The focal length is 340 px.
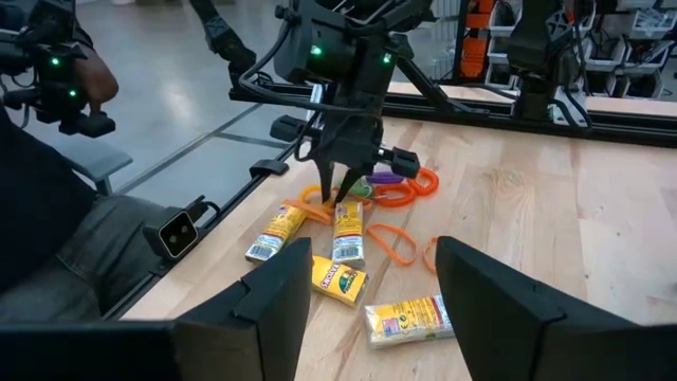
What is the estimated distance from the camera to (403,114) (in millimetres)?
656

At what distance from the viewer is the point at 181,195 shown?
2.00 meters

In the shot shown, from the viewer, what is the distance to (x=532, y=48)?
0.49 m

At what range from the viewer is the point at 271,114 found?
112.09 inches

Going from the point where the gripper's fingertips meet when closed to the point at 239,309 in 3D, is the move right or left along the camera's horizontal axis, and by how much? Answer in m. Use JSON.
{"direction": "left", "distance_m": 0.029}

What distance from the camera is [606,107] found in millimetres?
606

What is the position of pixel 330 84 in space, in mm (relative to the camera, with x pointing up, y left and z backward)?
(113, 10, -358)

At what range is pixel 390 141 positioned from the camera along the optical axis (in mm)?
592

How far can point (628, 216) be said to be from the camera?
0.40 meters

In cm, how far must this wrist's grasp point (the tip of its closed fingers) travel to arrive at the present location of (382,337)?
21.0

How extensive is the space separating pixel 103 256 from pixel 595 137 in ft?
2.63

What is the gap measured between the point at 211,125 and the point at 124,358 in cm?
296.3

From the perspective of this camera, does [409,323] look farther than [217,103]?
No

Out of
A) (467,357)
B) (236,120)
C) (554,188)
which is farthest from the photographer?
(236,120)

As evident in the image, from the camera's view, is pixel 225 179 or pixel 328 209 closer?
pixel 328 209

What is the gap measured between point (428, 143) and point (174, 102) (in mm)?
3303

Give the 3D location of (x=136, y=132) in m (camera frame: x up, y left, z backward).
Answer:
(0.479, 1.648, -2.756)

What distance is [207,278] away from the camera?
0.38 metres

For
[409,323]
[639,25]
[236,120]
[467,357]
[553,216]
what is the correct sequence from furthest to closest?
[236,120], [639,25], [553,216], [409,323], [467,357]

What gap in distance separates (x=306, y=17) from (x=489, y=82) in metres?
2.08

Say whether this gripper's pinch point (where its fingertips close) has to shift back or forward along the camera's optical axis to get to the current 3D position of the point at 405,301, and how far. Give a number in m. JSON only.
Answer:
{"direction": "forward", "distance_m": 0.227}

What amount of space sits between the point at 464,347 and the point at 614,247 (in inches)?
15.14

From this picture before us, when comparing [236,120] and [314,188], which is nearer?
[314,188]

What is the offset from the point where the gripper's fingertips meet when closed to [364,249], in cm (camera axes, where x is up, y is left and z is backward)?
(-4.8, -1.8, -28.6)

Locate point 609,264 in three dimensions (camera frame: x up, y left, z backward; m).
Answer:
(-0.074, -0.278, -0.349)

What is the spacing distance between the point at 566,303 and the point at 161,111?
11.614 feet

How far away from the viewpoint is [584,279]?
1.101 feet
